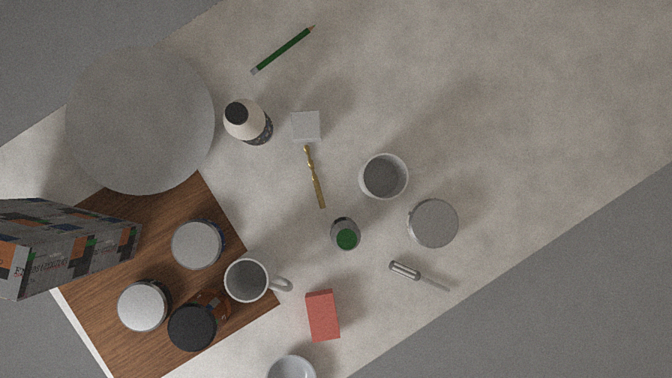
Which is at a greater distance from the camera, the surface at x=592, y=259 or the mug near x=385, y=176? Answer: the surface at x=592, y=259
Compute the depth of the surface at x=484, y=235 in camera coordinates. Answer: 80.4cm
From where this photo was taken, how far away is the surface at x=37, y=375? Answer: 172.6cm
Please compute the straight-line distance between the surface at x=484, y=235 and the mug near x=385, y=176. Answer: 20.3cm
What's the straight distance from the surface at x=478, y=358 over to the can near x=197, y=244? Answer: 136.8cm
Tell me how far it is between the surface at x=154, y=293 and the surface at x=181, y=151. Answer: 24.2cm
